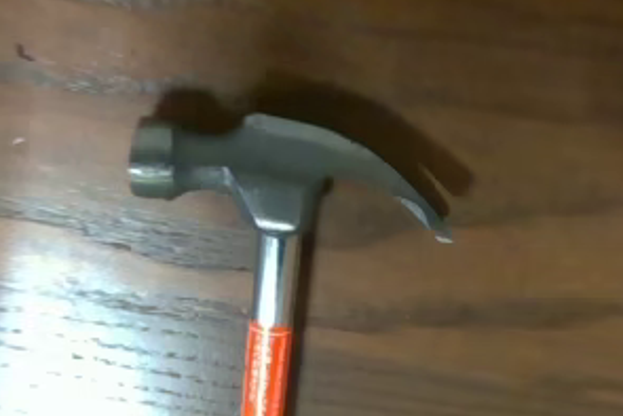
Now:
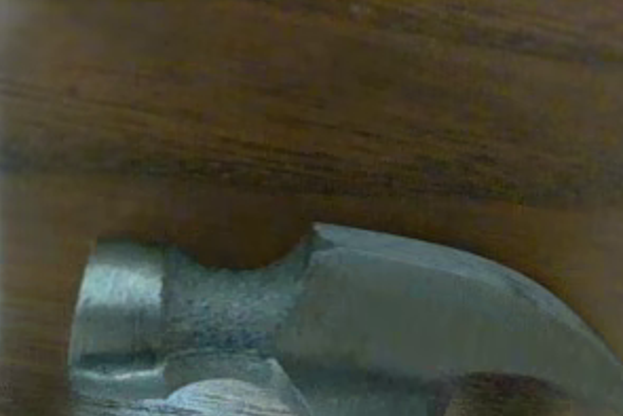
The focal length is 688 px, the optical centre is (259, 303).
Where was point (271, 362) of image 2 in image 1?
[224, 169]
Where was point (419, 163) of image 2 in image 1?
[302, 87]
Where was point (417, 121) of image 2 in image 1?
[299, 65]
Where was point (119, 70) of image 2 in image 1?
[156, 42]
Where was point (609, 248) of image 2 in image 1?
[405, 132]
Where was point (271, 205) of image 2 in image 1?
[230, 111]
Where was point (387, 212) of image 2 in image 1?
[288, 113]
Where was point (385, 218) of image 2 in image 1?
[288, 117]
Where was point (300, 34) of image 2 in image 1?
[241, 23]
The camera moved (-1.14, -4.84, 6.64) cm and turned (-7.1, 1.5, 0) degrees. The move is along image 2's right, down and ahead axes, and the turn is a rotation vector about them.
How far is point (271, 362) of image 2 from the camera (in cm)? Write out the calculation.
In image 1: (224, 169)
Lens distortion: small
Without the rotation = (224, 169) rotated by (7.1, -1.5, 0) degrees = (204, 78)
Disparity in y = 78 - 362 = -284 px
Pixels from centre = 78 - 303 = -225 px
Depth = (focal length * move down - pixels from centre * move ahead) / disparity = (688 * (-4.84) - (-225) * 6.64) / (-284) = (-3329.92 - (-1494)) / (-284) = -1835.92 / (-284) = 6.5 cm
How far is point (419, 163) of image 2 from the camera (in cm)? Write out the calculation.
In image 1: (302, 87)
Lens distortion: small
Without the rotation = (302, 87) rotated by (7.1, -1.5, 0) degrees = (286, -11)
Disparity in y = -11 - 163 = -174 px
Pixels from centre = -11 - 303 = -314 px
Depth = (focal length * move down - pixels from centre * move ahead) / disparity = (688 * (-4.84) - (-314) * 6.64) / (-174) = (-3329.92 - (-2084.96)) / (-174) = -1244.96 / (-174) = 7.2 cm
